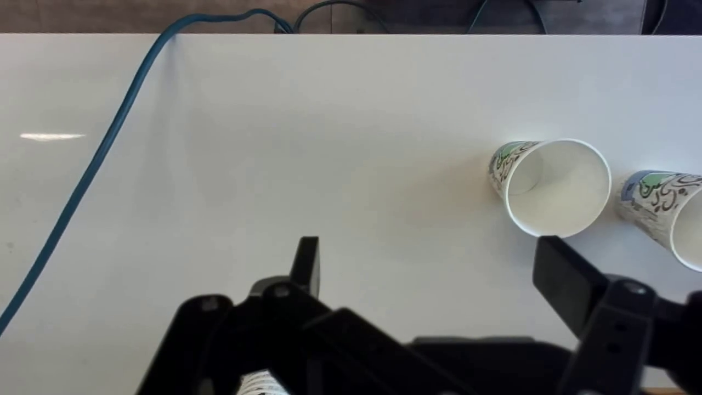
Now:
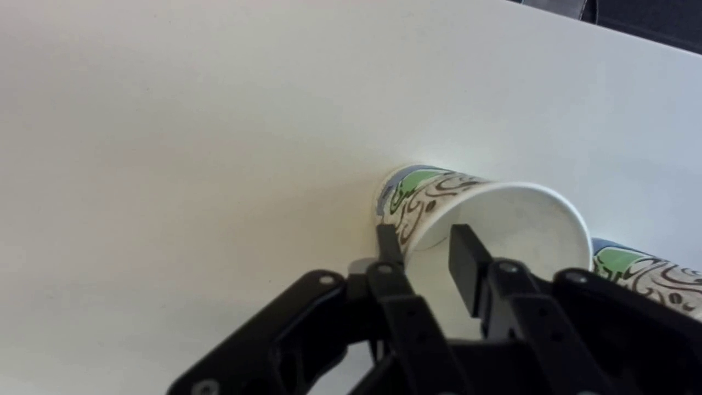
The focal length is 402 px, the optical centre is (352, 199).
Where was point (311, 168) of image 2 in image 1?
[447, 153]
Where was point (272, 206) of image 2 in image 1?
[427, 178]
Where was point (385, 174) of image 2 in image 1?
[492, 150]
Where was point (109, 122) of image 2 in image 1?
[339, 146]
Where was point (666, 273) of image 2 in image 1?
[680, 179]
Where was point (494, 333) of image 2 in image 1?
on the gripper
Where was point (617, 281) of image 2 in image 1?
[652, 190]
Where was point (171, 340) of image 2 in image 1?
[378, 264]
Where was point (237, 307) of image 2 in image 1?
[413, 241]
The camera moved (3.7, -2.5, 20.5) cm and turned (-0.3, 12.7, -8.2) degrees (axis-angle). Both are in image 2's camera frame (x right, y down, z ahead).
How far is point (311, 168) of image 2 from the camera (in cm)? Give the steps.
In image 1: (447, 153)
Lens distortion: small
Without the rotation = (447, 153) rotated by (0.3, -12.7, 8.2) degrees = (362, 160)
Shift in x = 362 - 311 = 51 px
Pixels from centre = 362 - 352 = 10 px
Depth = (focal length · move right - pixels from centre · move ahead) / shift = (402 · 3.7 - 10 · 20.5) / 51 = (1487.4 - 205) / 51 = 1282.4 / 51 = 25.1 cm
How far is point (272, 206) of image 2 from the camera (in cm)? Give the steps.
In image 1: (427, 178)
Lens distortion: small
Without the rotation = (427, 178) rotated by (0.3, -12.7, 8.2) degrees = (340, 181)
Shift in x = 340 - 272 = 68 px
Pixels from centre = 340 - 352 = -12 px
Depth = (focal length · move right - pixels from centre · move ahead) / shift = (402 · 3.7 - (-12) · 20.5) / 68 = (1487.4 - (-246)) / 68 = 1733.4 / 68 = 25.5 cm
